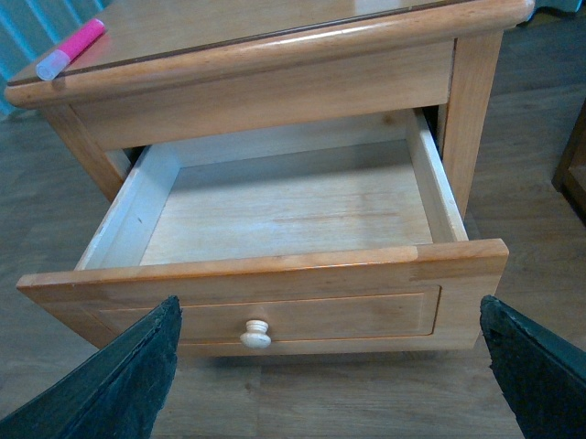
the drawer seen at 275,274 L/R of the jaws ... left
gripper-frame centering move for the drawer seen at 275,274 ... left 0.8 inches; down 3.5 inches
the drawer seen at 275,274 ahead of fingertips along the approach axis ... 5.0 inches
